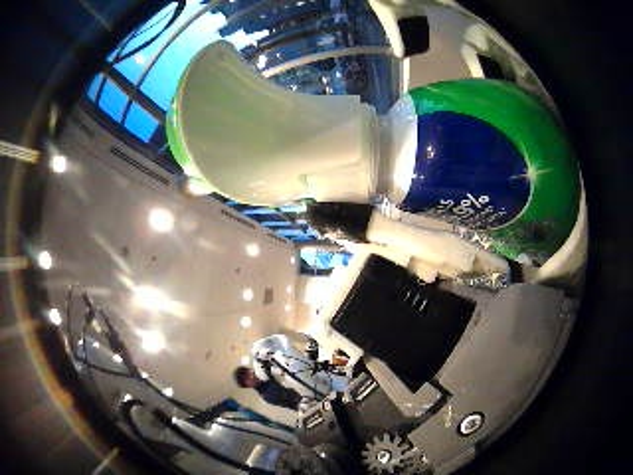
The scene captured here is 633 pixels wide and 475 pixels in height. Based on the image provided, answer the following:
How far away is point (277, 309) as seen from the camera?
17.805 ft

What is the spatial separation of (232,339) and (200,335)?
1072 mm

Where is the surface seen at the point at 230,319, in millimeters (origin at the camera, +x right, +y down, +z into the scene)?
(-2304, 2321, 3428)

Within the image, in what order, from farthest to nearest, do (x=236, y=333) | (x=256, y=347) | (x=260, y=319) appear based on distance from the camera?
(x=260, y=319)
(x=236, y=333)
(x=256, y=347)

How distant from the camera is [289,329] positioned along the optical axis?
5.71 metres

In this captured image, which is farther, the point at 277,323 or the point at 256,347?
the point at 277,323

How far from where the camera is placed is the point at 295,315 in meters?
5.98

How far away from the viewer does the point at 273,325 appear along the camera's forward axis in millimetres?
5100

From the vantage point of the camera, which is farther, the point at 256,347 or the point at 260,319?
the point at 260,319

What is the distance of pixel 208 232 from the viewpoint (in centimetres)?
317.2

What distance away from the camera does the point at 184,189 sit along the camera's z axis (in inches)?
89.65

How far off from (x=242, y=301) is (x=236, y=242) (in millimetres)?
1744

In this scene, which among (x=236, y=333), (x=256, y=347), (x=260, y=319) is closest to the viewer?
(x=256, y=347)

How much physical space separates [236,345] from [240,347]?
7.48 inches

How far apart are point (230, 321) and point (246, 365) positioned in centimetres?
177.9

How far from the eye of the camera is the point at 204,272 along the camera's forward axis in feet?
9.73

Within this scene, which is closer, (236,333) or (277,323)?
(236,333)

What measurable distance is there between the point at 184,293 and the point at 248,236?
2.44 m

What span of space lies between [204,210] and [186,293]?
1.95m

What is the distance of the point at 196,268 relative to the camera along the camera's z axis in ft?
9.14

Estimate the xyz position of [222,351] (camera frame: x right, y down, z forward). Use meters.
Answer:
(-2.461, 3.112, 2.931)

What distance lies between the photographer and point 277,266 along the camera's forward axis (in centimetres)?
563.2

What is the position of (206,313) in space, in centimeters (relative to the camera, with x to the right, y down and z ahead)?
(-256.3, 187.5, 281.1)
